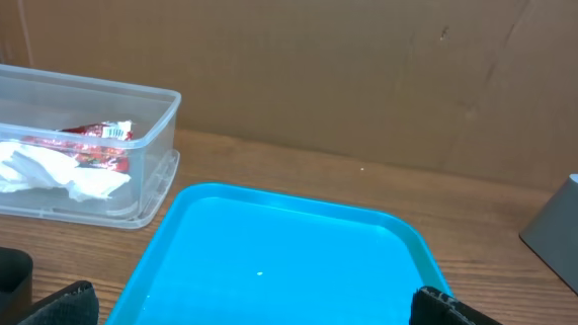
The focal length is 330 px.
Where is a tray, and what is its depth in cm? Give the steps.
Location: (278, 277)
Edge pixels: (134, 273), (440, 273)
Span in pixels = 440 - 134 = 306 px
Physical span ~ 30.9 cm
Distance from the camera = focal length * physical span / span in pixels = 330 * 30.9 / 306 = 33.3 cm
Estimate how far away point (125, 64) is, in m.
0.56
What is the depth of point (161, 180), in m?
0.42
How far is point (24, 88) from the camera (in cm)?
43.9
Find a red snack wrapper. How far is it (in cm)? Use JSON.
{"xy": [96, 156], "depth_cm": 32.0}
